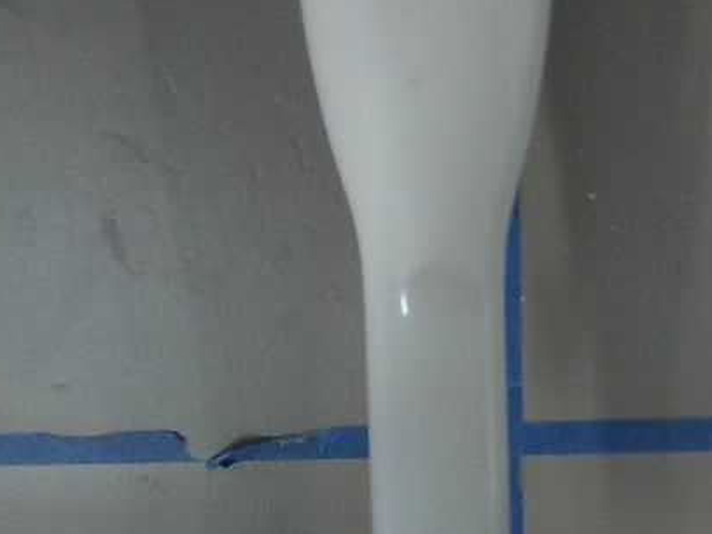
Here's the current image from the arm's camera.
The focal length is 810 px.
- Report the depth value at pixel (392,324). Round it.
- 13 cm.
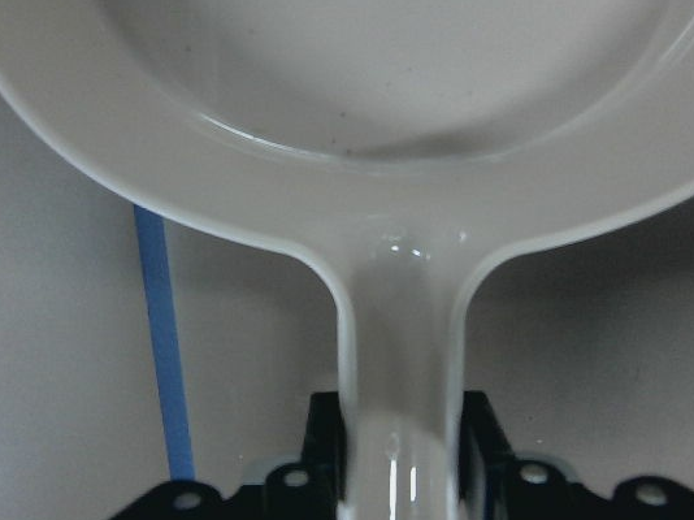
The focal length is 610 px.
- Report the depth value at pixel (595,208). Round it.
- 15 cm.
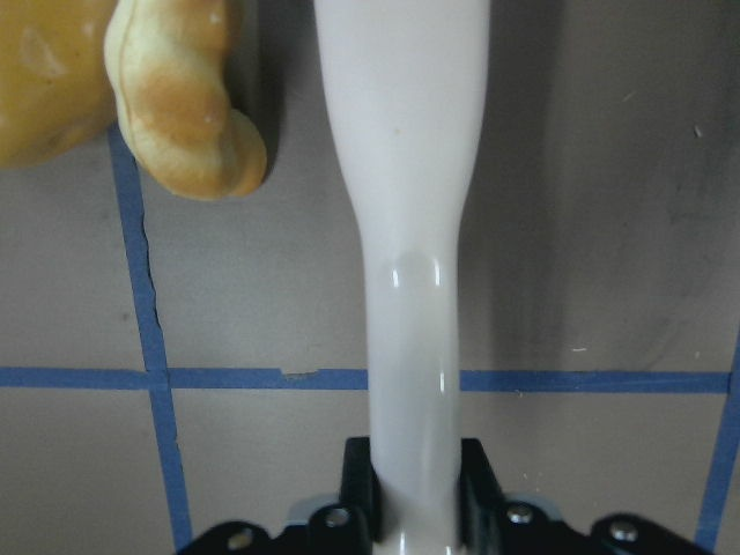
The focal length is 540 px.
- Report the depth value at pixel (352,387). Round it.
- 23 cm.
